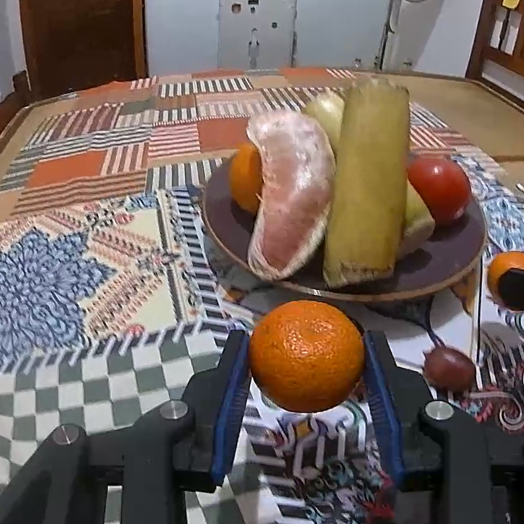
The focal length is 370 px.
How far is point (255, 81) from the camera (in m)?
1.095
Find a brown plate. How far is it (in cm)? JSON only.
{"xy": [446, 258], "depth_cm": 21.9}
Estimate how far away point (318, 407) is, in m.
0.103
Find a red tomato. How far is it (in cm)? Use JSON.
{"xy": [443, 185], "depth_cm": 22.9}
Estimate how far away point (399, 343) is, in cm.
18.8
